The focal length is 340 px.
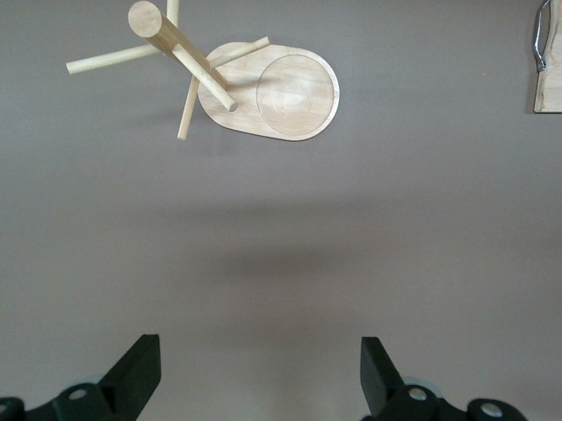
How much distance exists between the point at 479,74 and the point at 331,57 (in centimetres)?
22.8

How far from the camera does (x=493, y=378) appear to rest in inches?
24.93

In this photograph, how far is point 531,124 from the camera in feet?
1.749

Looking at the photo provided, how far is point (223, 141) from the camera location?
1.759ft

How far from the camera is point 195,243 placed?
57.2cm

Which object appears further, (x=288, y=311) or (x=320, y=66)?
(x=288, y=311)

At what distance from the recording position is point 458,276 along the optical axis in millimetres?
588

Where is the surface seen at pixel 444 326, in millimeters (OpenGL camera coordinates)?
(290, -203, -609)

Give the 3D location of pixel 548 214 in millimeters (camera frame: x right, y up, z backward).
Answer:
(444, 0, -565)

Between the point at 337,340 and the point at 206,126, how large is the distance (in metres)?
0.434

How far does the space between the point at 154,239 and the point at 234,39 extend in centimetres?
34.1

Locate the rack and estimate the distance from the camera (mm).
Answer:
(262,92), 513 mm

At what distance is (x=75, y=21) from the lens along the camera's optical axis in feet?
1.629

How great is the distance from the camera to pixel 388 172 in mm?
548

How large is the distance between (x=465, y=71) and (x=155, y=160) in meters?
0.501

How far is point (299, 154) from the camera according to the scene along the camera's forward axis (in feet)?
1.775
